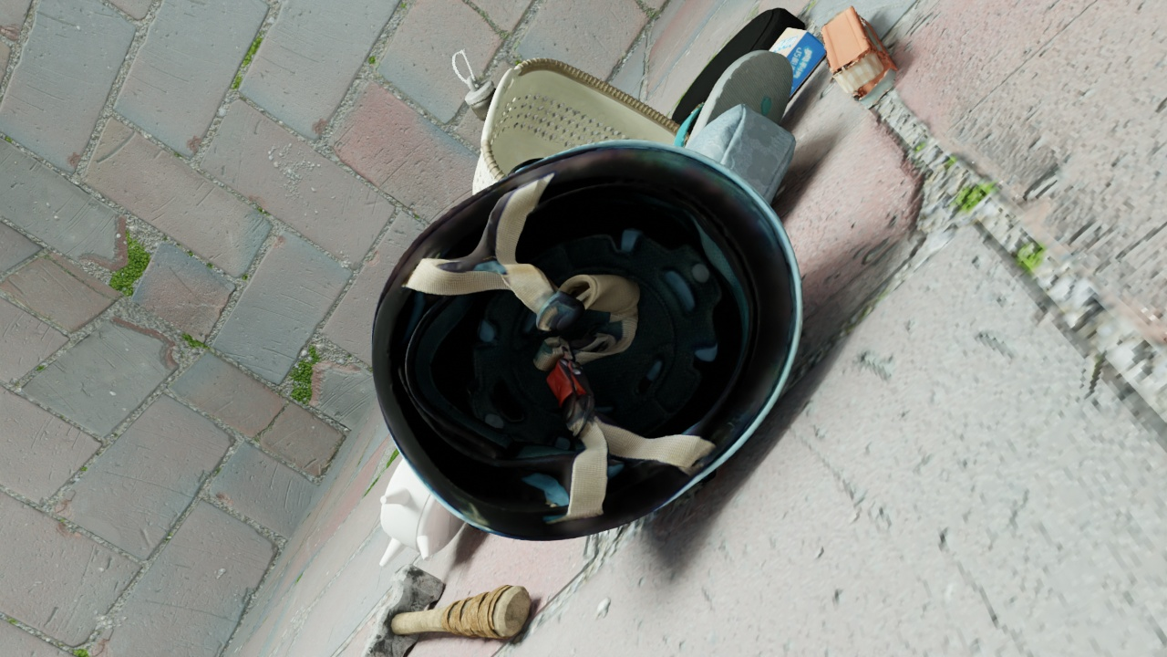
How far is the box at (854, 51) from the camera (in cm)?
71.2
